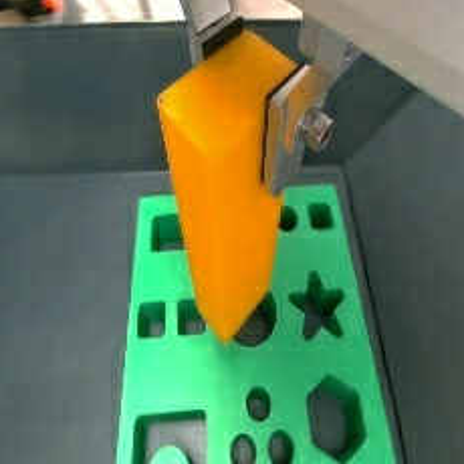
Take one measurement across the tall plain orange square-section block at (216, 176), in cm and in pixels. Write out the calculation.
Real size ~ 16.0 cm
Edge pixels: (203, 315), (229, 42)
Apparent size = sqrt((229 - 203)**2 + (315 - 42)**2) = 274 px
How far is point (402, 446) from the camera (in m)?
0.303
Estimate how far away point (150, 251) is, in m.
0.337
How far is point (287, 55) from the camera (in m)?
0.365
